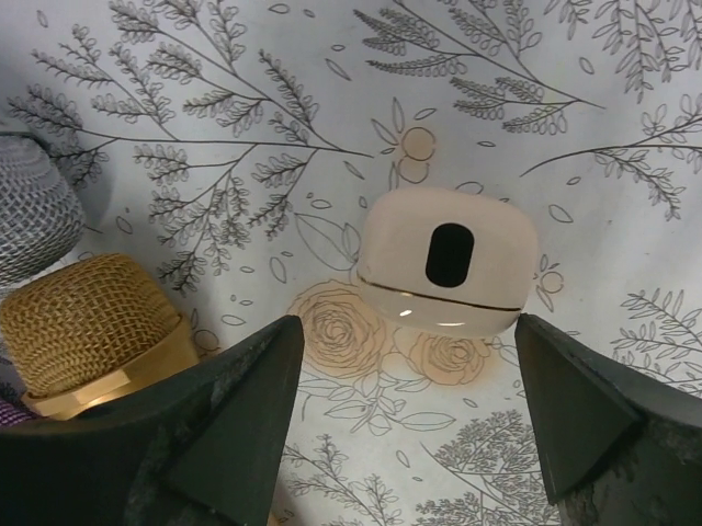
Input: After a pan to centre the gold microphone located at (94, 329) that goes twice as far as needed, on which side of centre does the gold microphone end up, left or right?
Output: right
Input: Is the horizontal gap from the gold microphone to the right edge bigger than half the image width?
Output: yes
